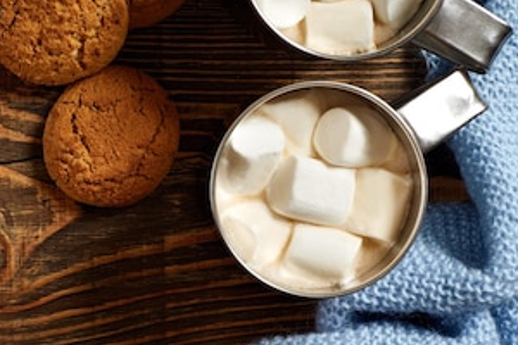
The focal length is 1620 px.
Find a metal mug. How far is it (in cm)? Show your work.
Position in the image: (410, 161)
Edges: (237, 257), (472, 85)
Size in the image = sqrt((472 - 237)^2 + (257 - 85)^2) = 291 px
Real size ≈ 11.3 cm
Distance from the camera = focal length * real size / size in the image = 1620 * 11.3 / 291 = 62.9 cm
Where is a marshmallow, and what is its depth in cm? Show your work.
Position in the image: (323, 252)
Edges: (287, 247), (358, 257)
Size in the image = sqrt((358 - 287)^2 + (257 - 247)^2) = 72 px
Real size ≈ 2.8 cm
Distance from the camera = focal length * real size / size in the image = 1620 * 2.8 / 72 = 63.0 cm
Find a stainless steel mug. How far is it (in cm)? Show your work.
Position in the image: (330, 181)
Edges: (230, 247), (472, 85)
Size in the image = sqrt((472 - 230)^2 + (247 - 85)^2) = 291 px
Real size ≈ 11.3 cm
Distance from the camera = focal length * real size / size in the image = 1620 * 11.3 / 291 = 62.9 cm
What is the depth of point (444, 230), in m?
0.666
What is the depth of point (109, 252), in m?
0.685
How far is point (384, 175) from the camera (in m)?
0.630
